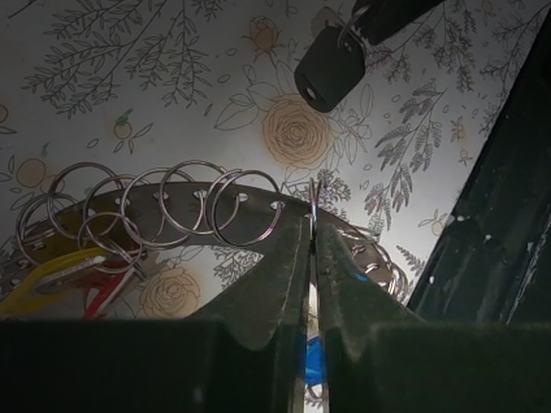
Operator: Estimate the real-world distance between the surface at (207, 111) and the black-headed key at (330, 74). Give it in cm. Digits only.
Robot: 10.3
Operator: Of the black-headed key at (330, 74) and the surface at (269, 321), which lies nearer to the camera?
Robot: surface at (269, 321)
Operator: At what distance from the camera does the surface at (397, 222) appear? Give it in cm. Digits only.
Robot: 29.0
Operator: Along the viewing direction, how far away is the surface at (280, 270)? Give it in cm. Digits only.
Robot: 10.5
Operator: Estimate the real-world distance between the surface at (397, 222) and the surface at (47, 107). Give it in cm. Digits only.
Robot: 18.9
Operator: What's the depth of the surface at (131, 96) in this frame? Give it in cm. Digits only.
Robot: 24.7
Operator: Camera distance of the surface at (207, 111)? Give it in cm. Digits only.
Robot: 25.8
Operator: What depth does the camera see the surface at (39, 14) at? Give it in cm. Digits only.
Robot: 23.5
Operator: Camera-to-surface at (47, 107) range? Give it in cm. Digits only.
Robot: 23.4
